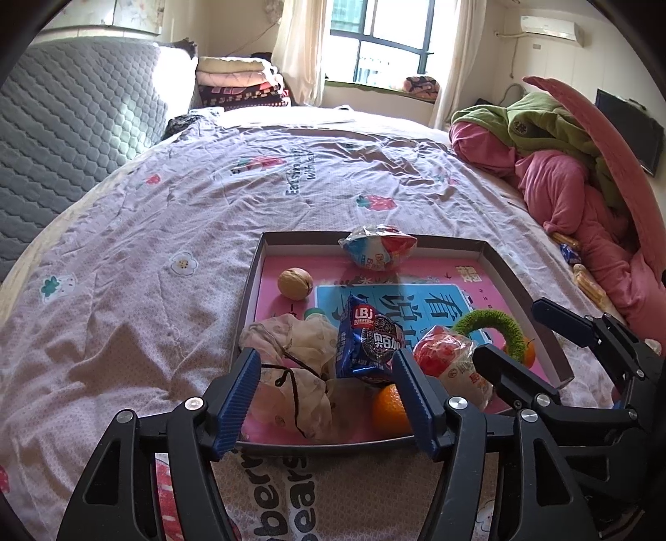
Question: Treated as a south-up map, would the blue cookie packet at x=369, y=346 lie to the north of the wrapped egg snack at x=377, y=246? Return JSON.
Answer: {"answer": "yes"}

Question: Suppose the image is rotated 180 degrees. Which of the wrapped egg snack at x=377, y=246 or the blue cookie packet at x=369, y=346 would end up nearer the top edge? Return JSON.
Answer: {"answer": "the blue cookie packet"}

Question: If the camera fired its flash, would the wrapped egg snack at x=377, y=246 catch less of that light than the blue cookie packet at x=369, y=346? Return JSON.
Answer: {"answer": "yes"}

